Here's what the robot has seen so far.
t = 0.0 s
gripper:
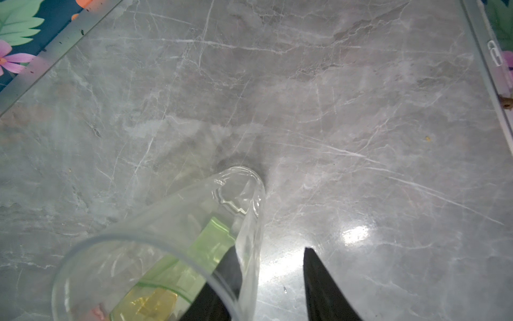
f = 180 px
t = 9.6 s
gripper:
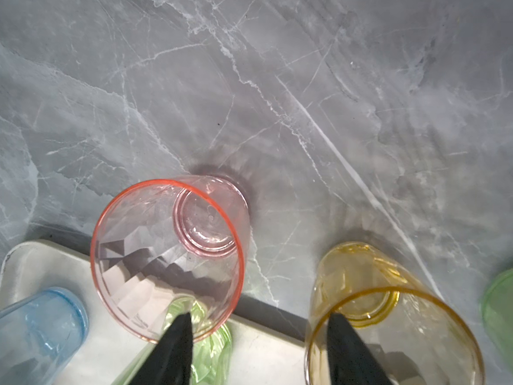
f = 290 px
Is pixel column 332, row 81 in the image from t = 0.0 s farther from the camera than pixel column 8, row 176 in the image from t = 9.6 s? no
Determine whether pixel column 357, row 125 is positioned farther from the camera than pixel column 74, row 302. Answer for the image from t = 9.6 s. no
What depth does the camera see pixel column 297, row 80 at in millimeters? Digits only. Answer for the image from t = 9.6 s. 218
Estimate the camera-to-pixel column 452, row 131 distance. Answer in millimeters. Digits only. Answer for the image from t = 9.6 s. 211
